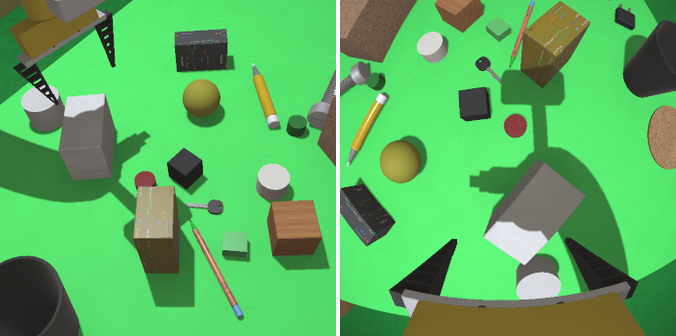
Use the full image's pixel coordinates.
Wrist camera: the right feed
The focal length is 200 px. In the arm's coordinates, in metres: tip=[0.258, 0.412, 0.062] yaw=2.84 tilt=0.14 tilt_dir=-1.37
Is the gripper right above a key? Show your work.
Key: pixel (486, 66)
Going straight down, the gripper lands at: (512, 222)
Error right in the image ≈ -0.038 m
Error up in the image ≈ 0.188 m
Image right, in the arm's axes = (cos(yaw), sin(yaw)) = (cos(2.84), sin(2.84)) = (-0.955, 0.297)
Image up, in the arm's axes = (-sin(yaw), cos(yaw)) = (-0.297, -0.955)
Move = error right × image right + error up × image up = -0.038 × (-0.955, 0.297) + 0.188 × (-0.297, -0.955) = (-0.020, -0.191) m
New position = tip + move = (0.258, 0.412) + (-0.020, -0.191) = (0.238, 0.221) m
Distance to move = √((-0.020)² + (-0.191)²) = 0.192 m
Lined up (within 0.02 m)? 0.192 ≥ 0.02, so no
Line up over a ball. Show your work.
Ball: pixel (399, 161)
Going straight down, the gripper lands at: (512, 222)
Error right in the image ≈ -0.132 m
Error up in the image ≈ 0.057 m
Image right, in the arm's axes = (cos(yaw), sin(yaw)) = (cos(2.84), sin(2.84)) = (-0.955, 0.297)
Image up, in the arm's axes = (-sin(yaw), cos(yaw)) = (-0.297, -0.955)
Move = error right × image right + error up × image up = -0.132 × (-0.955, 0.297) + 0.057 × (-0.297, -0.955) = (0.109, -0.094) m
New position = tip + move = (0.258, 0.412) + (0.109, -0.094) = (0.367, 0.318) m
Distance to move = √(0.109² + (-0.094)²) = 0.144 m
Lined up before the move (within 0.02 m)? 0.144 ≥ 0.02, so no
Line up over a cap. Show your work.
Cap: pixel (515, 126)
Going straight down, the gripper lands at: (512, 222)
Error right in the image ≈ 0.002 m
Error up in the image ≈ 0.102 m
Image right, in the arm's axes = (cos(yaw), sin(yaw)) = (cos(2.84), sin(2.84)) = (-0.955, 0.297)
Image up, in the arm's axes = (-sin(yaw), cos(yaw)) = (-0.297, -0.955)
Move = error right × image right + error up × image up = 0.002 × (-0.955, 0.297) + 0.102 × (-0.297, -0.955) = (-0.032, -0.097) m
New position = tip + move = (0.258, 0.412) + (-0.032, -0.097) = (0.226, 0.315) m
Distance to move = √((-0.032)² + (-0.097)²) = 0.102 m
Lined up before the move (within 0.02 m)? 0.102 ≥ 0.02, so no
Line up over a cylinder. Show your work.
Cylinder: pixel (537, 279)
Going straight down, the gripper lands at: (512, 222)
Error right in the image ≈ 0.032 m
Error up in the image ≈ -0.090 m
Image right, in the arm's axes = (cos(yaw), sin(yaw)) = (cos(2.84), sin(2.84)) = (-0.955, 0.297)
Image up, in the arm's axes = (-sin(yaw), cos(yaw)) = (-0.297, -0.955)
Move = error right × image right + error up × image up = 0.032 × (-0.955, 0.297) + (-0.090) × (-0.297, -0.955) = (-0.004, 0.095) m
New position = tip + move = (0.258, 0.412) + (-0.004, 0.095) = (0.254, 0.507) m
Distance to move = √((-0.004)² + 0.095²) = 0.095 m
Lined up before the move (within 0.02 m)? 0.095 ≥ 0.02, so no
